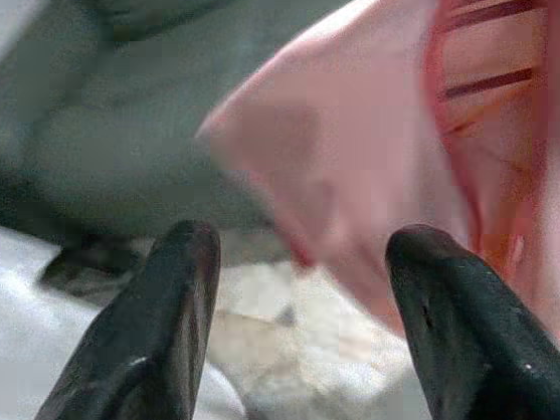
Between the spot at (289, 347) and the spot at (456, 271), what's closest to the camera?
the spot at (456, 271)
Between the spot at (421, 358) and the spot at (499, 316), what's closest to the camera?
the spot at (499, 316)
Between the spot at (116, 301) and the spot at (245, 357), what's closest to the camera?
the spot at (116, 301)
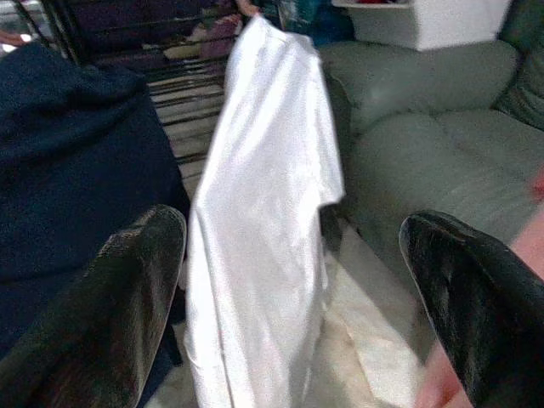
Between the white shirt at (263, 212) and the spot at (357, 335), what's closest to the camera?
the white shirt at (263, 212)
Between the spot at (119, 383) and the spot at (277, 330), what's closest to the camera?
the spot at (119, 383)
Between the spot at (30, 196) and the spot at (288, 156), what's closest to the camera?
the spot at (30, 196)
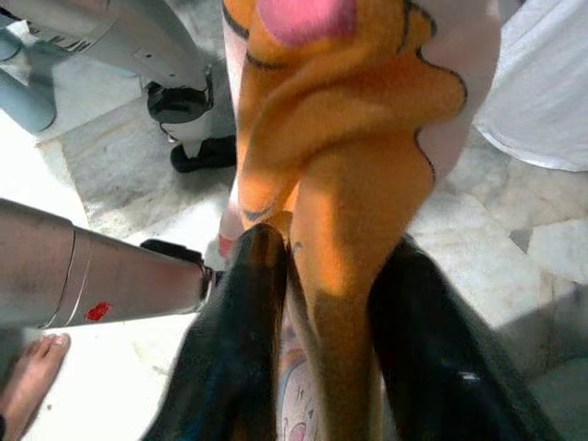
Between the orange fabric at (349, 138) and the spot at (584, 265), what's closest to the camera?
the orange fabric at (349, 138)
Between the spot at (537, 107) and the spot at (29, 175), what's closest to the camera?
the spot at (537, 107)
Between the spot at (570, 17) and the spot at (488, 303), what's closest to the camera?
the spot at (570, 17)
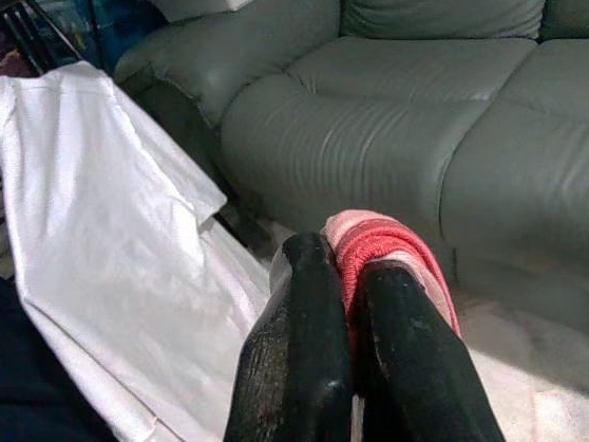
Between the cloth at (382, 245) and the spot at (133, 272), what's closest to the camera?
the cloth at (382, 245)
Between the spot at (14, 421) and the spot at (258, 6), what's closest to the camera?
the spot at (14, 421)
Between the spot at (358, 73) and the spot at (549, 418), what's closest to the camera?
the spot at (549, 418)
